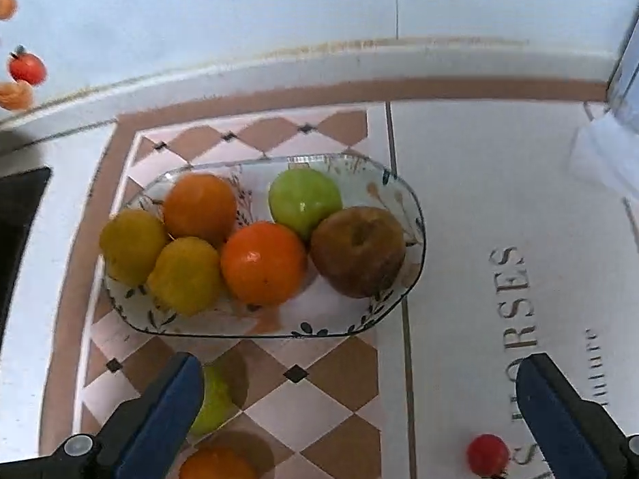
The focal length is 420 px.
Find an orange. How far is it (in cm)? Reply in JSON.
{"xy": [264, 262], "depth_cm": 28.1}
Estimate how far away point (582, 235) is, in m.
0.34
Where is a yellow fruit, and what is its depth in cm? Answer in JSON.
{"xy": [131, 241], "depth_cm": 29.0}
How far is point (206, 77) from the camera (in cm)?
41.5
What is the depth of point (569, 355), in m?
0.29
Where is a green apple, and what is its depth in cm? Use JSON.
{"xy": [302, 194], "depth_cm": 30.7}
